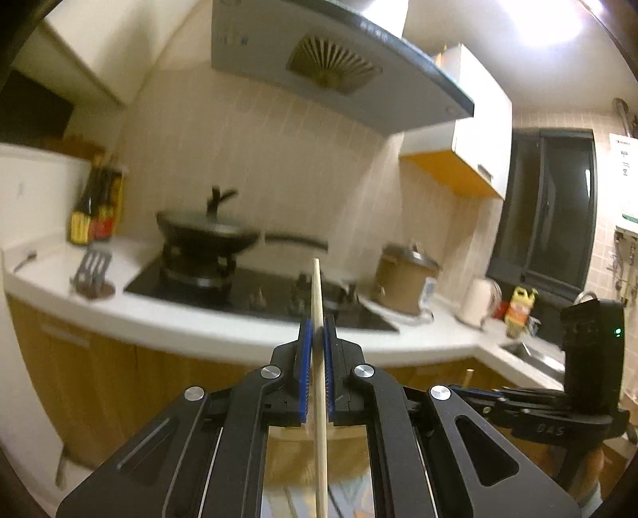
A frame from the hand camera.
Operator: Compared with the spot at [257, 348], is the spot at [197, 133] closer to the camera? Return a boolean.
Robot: false
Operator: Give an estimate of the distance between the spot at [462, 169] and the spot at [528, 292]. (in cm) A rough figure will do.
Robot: roughly 83cm
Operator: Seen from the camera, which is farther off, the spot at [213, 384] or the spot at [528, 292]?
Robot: the spot at [528, 292]
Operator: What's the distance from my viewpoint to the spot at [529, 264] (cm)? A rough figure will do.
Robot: roughly 106cm
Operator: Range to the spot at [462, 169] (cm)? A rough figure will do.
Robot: roughly 91cm
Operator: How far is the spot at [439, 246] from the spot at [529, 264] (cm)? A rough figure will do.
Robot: roughly 61cm
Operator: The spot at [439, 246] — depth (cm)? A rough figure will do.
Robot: roughly 134cm
